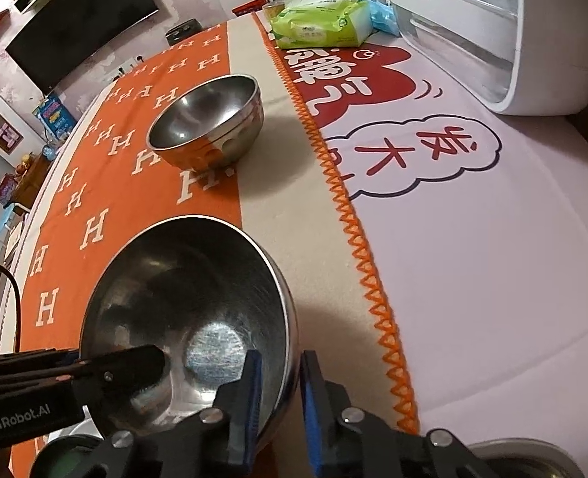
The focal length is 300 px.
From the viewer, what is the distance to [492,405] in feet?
0.37

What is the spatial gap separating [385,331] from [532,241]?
12.5cm

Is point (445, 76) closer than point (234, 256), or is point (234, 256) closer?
point (234, 256)

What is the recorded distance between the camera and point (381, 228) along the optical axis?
0.616 ft

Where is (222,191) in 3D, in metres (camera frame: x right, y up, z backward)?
(-0.061, 0.042, -0.245)

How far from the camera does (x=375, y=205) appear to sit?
199 mm

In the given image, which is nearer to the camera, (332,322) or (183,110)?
(332,322)

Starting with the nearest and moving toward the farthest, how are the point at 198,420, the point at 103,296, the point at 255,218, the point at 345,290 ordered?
the point at 198,420 < the point at 103,296 < the point at 345,290 < the point at 255,218

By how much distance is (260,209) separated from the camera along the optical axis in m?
0.22

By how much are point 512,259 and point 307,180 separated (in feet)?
0.52

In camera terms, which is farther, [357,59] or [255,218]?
[357,59]

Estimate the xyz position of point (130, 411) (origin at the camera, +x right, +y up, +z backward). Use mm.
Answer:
(-86, -88, -116)

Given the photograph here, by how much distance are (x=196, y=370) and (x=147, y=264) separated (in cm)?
6.6

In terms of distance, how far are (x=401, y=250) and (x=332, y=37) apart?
13.16 inches

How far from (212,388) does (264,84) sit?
338 mm

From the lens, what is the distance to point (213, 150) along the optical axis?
0.723 feet

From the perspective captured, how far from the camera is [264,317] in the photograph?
5.40 inches

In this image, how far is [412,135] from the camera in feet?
0.74

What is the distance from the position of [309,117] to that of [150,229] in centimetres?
19.3

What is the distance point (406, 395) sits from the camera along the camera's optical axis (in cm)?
12.9

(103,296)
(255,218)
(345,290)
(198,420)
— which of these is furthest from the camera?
(255,218)

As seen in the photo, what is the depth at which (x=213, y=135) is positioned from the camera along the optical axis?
0.21 metres

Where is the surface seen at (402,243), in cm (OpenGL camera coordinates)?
(6.9, -0.2, -17.8)
